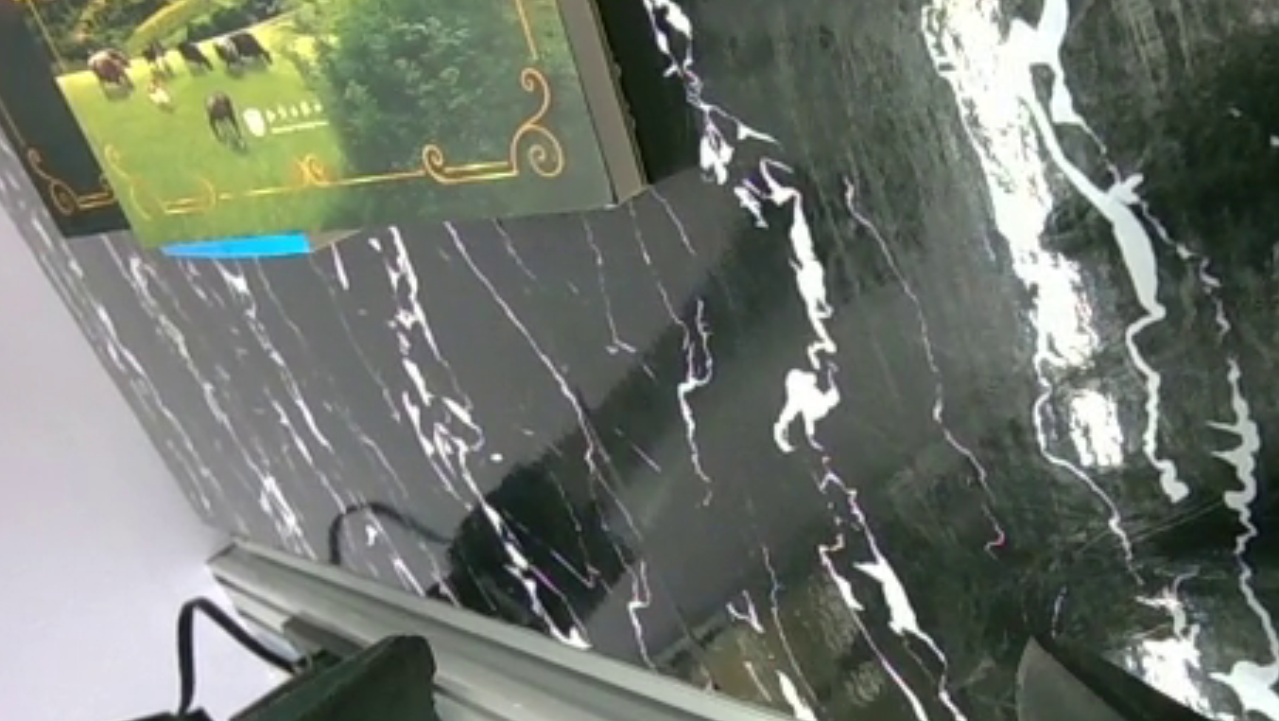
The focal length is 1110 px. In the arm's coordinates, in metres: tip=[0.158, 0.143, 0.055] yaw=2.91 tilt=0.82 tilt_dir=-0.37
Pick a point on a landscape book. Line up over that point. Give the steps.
Landscape book: at (316, 26)
Spot straight below the gripper: (941, 494)
Error right in the picture ≈ -0.120 m
Error up in the picture ≈ 0.047 m
Picture right, in the arm's axes = (cos(yaw), sin(yaw)) = (cos(2.91), sin(2.91)) = (-0.973, 0.230)
Picture up, in the arm's axes = (-sin(yaw), cos(yaw)) = (-0.230, -0.973)
Move = error right × picture right + error up × picture up = -0.120 × (-0.973, 0.230) + 0.047 × (-0.230, -0.973) = (0.106, -0.073) m
Target = tip + move = (0.158, 0.143) + (0.106, -0.073) = (0.264, 0.070) m
Distance to move = √(0.106² + (-0.073)²) = 0.129 m
Lined up to begin with (within 0.02 m)? 0.129 ≥ 0.02, so no
